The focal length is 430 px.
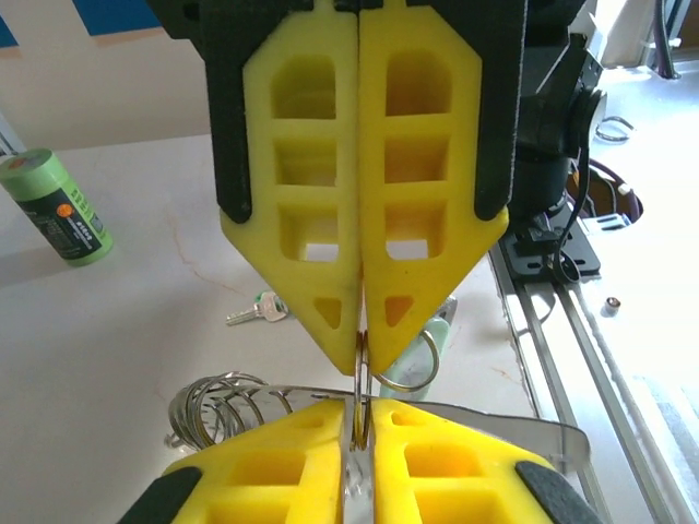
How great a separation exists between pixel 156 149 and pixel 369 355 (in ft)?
2.017

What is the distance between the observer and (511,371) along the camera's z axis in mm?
291

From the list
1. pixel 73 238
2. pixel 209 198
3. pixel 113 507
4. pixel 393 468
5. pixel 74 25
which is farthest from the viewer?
pixel 74 25

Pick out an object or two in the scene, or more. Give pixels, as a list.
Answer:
- keyring (363, 361)

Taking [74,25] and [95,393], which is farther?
[74,25]

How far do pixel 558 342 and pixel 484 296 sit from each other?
0.063 metres

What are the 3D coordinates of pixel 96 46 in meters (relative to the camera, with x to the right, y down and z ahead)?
(-0.371, -0.314, 0.621)

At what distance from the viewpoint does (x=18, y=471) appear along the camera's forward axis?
0.283m

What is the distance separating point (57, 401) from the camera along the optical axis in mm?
318

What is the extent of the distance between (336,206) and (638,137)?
527 mm

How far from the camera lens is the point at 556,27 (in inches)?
10.69

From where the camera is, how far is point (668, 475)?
0.767ft

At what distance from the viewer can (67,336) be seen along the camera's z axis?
36.4 centimetres

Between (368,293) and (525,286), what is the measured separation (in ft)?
0.983

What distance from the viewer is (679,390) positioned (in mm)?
267

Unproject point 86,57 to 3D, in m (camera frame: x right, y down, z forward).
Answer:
(-0.392, -0.304, 0.632)

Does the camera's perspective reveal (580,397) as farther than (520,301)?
No

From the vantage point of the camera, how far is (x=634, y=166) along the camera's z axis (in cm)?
43.4
